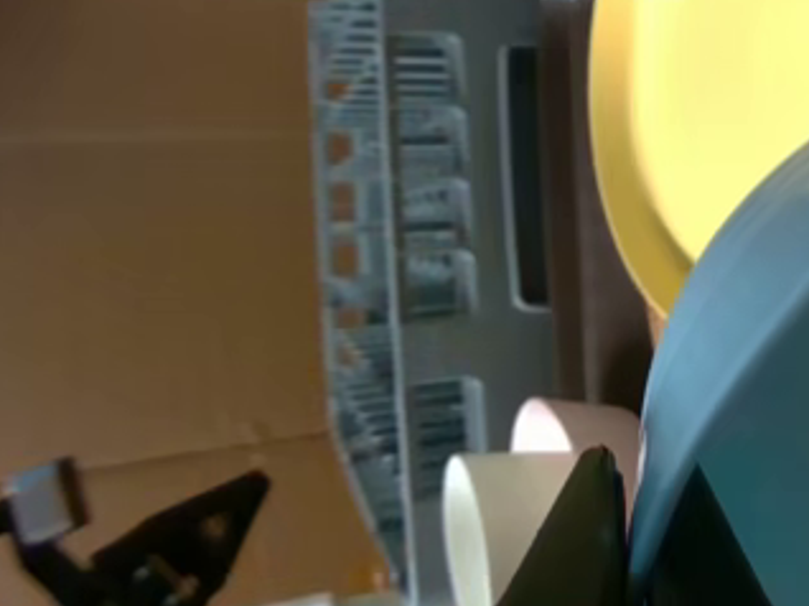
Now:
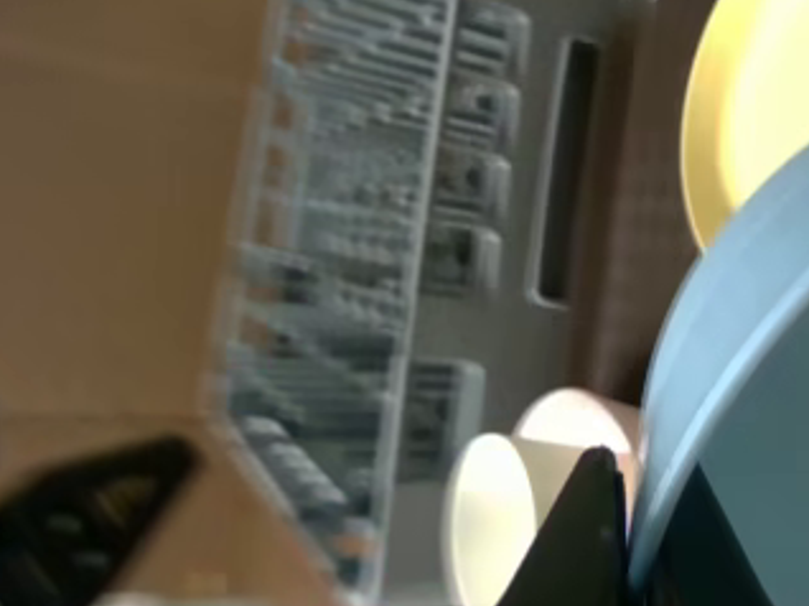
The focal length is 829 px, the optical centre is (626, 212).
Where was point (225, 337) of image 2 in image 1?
[330, 363]
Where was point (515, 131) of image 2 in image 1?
[467, 150]
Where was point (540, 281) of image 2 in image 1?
[520, 288]
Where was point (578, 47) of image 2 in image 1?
[516, 53]
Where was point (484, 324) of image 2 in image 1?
[473, 339]
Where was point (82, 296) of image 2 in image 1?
[210, 344]
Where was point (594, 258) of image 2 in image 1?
[566, 257]
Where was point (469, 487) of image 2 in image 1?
[452, 505]
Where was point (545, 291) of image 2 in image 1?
[527, 297]
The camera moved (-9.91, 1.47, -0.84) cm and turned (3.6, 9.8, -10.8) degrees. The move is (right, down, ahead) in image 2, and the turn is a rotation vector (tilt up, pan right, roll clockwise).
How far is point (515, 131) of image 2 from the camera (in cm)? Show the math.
Match in image 1: (467, 150)
Lens distortion: small
Without the rotation = (467, 150) rotated by (-3.6, -9.8, 10.8) degrees = (326, 157)
Shift in x = 326 − 515 = -189 px
Pixels from centre = 326 − 626 = -300 px
Depth = (focal length × move right − pixels from centre × move ahead) ÷ shift = (829 × (-9.91) − (-300) × (-0.84)) ÷ (-189) = (-8215.39 − 252) ÷ (-189) = -8467.39 ÷ (-189) = 44.8 cm
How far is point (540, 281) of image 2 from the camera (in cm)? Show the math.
Match in image 1: (520, 288)
Lens distortion: small
Without the rotation = (520, 288) rotated by (-3.6, -9.8, 10.8) degrees = (352, 309)
Shift in x = 352 − 540 = -188 px
Pixels from centre = 352 − 626 = -274 px
Depth = (focal length × move right − pixels from centre × move ahead) ÷ shift = (829 × (-9.91) − (-274) × (-0.84)) ÷ (-188) = (-8215.39 − 230.16) ÷ (-188) = -8445.55 ÷ (-188) = 44.9 cm
